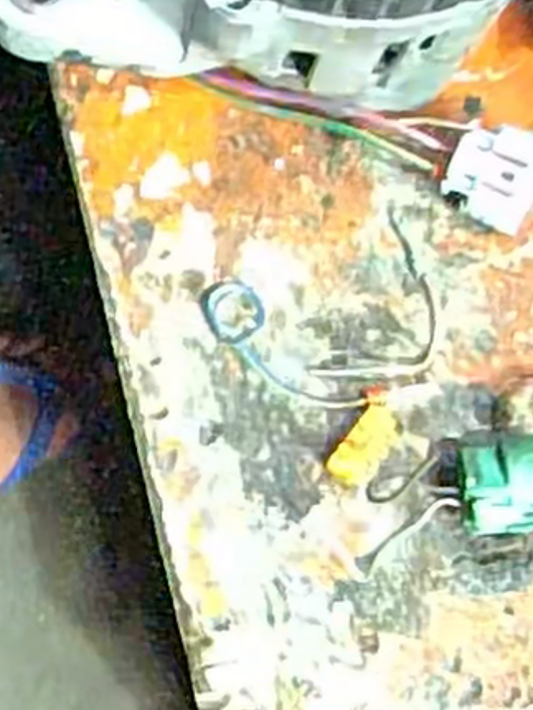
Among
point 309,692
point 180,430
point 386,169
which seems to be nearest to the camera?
point 309,692

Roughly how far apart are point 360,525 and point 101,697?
0.516 m

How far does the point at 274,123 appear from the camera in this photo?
0.353 meters

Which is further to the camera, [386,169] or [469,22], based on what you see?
[386,169]

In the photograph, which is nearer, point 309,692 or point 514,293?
point 309,692

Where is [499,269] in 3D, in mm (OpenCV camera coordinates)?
(71, -25, 337)

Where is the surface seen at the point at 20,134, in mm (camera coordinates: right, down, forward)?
(-144, -127, 657)

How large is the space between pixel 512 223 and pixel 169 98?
0.376 ft

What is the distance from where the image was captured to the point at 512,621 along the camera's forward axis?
0.295 m

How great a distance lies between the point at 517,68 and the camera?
0.366 metres

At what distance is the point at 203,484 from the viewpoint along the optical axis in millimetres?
307

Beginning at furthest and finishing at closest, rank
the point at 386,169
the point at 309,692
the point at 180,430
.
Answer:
the point at 386,169 → the point at 180,430 → the point at 309,692

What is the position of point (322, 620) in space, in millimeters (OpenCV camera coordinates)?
(15, 72, 293)

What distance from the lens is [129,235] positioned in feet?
1.106

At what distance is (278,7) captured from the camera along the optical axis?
283 mm

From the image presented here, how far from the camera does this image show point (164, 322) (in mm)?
327

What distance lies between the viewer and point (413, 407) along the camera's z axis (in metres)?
0.316

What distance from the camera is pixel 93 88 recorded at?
35.5 cm

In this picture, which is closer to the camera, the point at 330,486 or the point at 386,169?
the point at 330,486

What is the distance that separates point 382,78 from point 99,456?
0.530 metres

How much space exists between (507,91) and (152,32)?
0.120 m

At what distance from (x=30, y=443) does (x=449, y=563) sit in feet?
1.814

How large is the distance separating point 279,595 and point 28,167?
1.497ft
